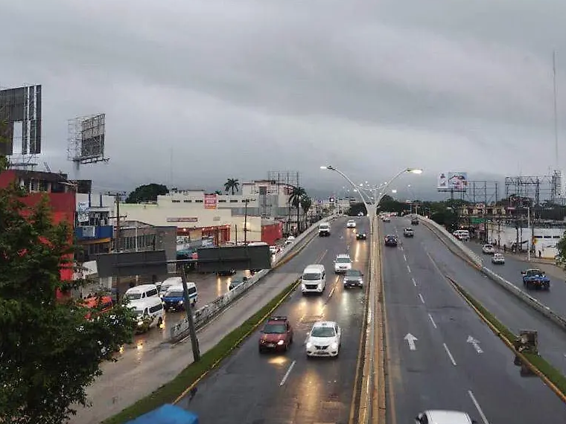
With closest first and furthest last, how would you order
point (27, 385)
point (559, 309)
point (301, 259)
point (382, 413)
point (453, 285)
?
point (27, 385), point (382, 413), point (559, 309), point (453, 285), point (301, 259)

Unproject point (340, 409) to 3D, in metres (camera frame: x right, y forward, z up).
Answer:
(1.83, 17.97, -6.23)

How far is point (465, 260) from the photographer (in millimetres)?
62761

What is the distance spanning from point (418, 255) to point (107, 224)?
1355 inches

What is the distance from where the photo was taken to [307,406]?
1838 cm

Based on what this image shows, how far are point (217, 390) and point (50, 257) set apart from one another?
34.1 ft

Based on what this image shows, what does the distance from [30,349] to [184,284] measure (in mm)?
13858

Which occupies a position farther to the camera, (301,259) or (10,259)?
(301,259)

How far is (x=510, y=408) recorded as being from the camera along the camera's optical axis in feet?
59.9

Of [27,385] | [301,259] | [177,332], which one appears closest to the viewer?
[27,385]

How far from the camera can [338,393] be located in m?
19.8

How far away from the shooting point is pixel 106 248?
53849 mm

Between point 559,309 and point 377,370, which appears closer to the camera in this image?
point 377,370

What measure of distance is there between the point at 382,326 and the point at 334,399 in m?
12.0

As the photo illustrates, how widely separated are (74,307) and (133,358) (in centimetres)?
1536

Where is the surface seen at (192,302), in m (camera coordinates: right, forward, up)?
(-6.53, 41.62, -6.56)

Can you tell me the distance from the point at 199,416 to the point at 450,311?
23212mm

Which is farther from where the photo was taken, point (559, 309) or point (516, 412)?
point (559, 309)

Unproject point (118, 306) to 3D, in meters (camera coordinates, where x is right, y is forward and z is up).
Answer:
(-3.56, 12.52, -2.06)

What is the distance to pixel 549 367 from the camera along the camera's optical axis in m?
23.1

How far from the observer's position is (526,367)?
23.6 m

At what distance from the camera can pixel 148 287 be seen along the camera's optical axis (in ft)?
129

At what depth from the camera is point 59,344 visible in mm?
11622
